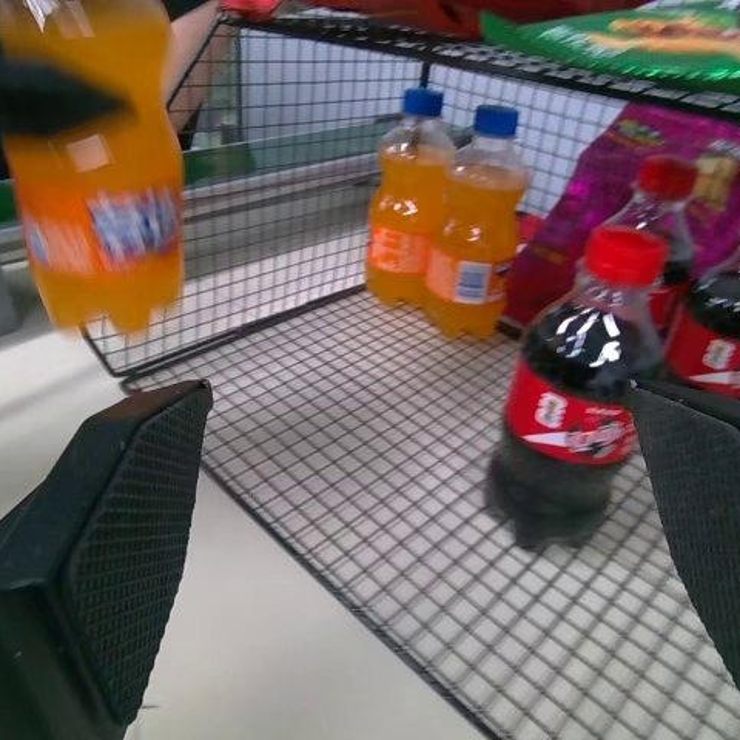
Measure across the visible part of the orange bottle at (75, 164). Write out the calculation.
Physical span ≈ 5.9 cm
Edge pixels: (11, 170), (180, 155)
Apparent span = √((180 - 11)² + (170 - 155)²) = 170 px
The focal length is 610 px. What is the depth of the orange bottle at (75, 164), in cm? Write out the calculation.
Depth = focal length × physical span / apparent span = 610 × 5.9 / 170 = 21.2 cm
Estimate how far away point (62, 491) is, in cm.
6.5
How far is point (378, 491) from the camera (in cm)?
32.4
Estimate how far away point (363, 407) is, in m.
0.380
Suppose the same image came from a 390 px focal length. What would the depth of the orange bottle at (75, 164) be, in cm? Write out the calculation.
Depth = focal length × physical span / apparent span = 390 × 5.9 / 170 = 13.5 cm
